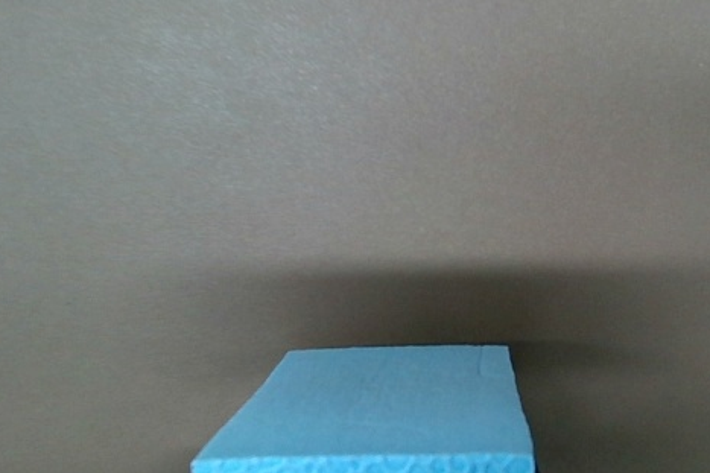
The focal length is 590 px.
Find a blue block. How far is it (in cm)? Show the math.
Pixel: (382, 460)
Opposite edges: (192, 470), (532, 460)
Span in the image = √((532 - 192)² + (470 - 460)²) = 340 px
Physical span ≈ 5.9 cm
Distance = focal length × physical span / span in the image = 590 × 5.9 / 340 = 10.2 cm
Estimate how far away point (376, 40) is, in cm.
15.6
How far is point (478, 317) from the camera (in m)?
0.17
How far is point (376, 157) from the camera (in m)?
0.16
